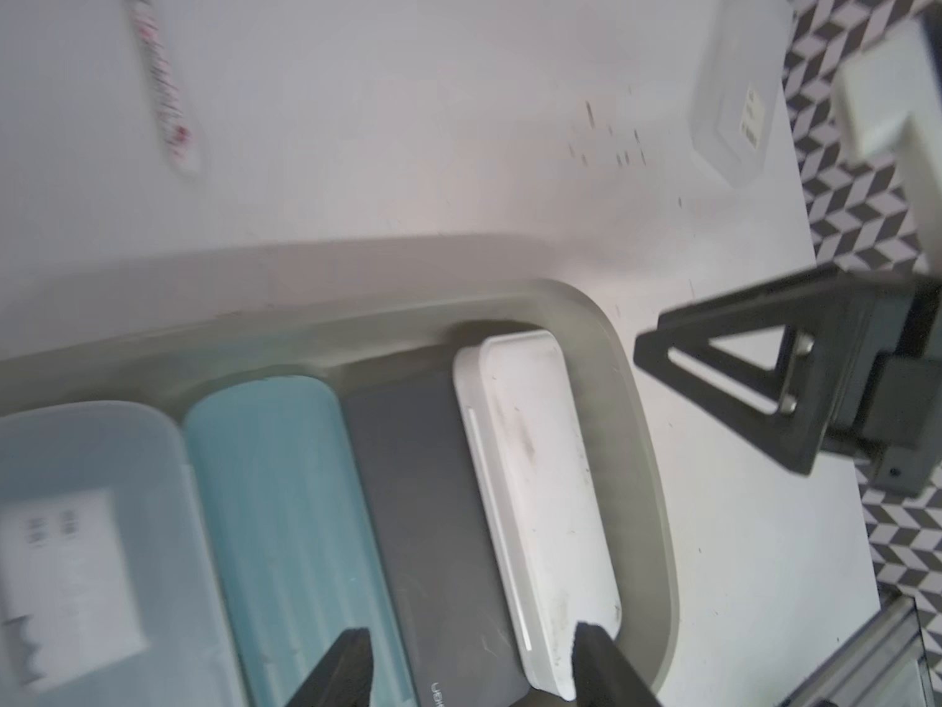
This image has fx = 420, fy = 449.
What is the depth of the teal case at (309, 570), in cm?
20.6
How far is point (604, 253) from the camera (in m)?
0.361
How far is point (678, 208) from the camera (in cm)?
40.4
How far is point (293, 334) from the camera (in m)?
0.195
